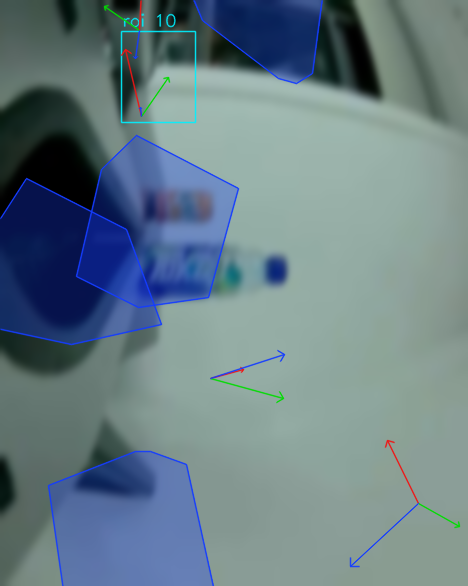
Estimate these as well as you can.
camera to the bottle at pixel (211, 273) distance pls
I'd estimate 0.277 m.
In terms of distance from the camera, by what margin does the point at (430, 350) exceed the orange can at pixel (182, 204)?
About 0.385 m further away.
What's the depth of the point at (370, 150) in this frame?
It's 0.664 m away.
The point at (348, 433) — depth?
0.512 m, roughly.
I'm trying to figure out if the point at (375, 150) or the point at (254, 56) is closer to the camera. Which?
Pretty sure it's the point at (375, 150).
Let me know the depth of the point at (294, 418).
Around 0.586 m.
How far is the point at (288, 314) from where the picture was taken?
Roughly 0.694 m from the viewpoint.
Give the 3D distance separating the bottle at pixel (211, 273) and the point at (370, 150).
Looks like 0.816 m.
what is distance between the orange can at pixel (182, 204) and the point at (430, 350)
Best guess: 1.069 m.
